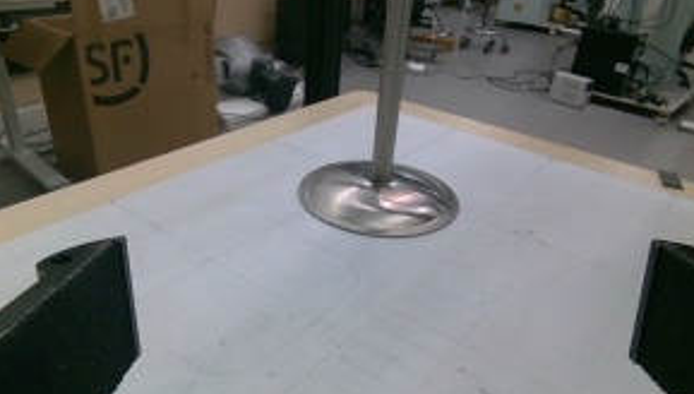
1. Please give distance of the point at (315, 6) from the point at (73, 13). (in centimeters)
68.6 cm
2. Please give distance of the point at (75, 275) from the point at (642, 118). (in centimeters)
359.0 cm
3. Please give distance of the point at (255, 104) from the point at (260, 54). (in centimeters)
29.6 cm
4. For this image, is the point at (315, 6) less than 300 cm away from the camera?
Yep
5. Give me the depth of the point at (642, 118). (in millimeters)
3154 mm
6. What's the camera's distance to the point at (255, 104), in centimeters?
259.8 cm
